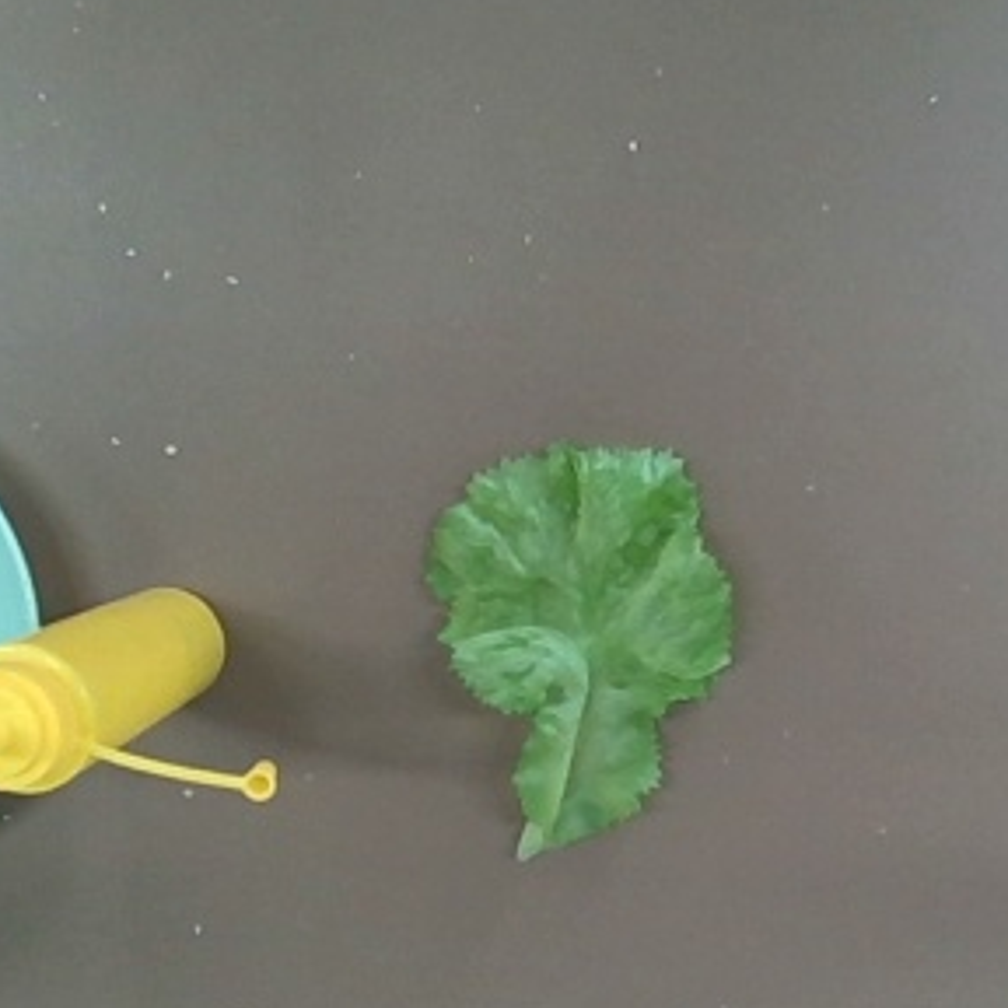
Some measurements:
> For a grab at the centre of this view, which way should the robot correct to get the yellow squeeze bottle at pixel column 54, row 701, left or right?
left
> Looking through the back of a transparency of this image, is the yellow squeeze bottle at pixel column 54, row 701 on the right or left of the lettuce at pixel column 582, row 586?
right
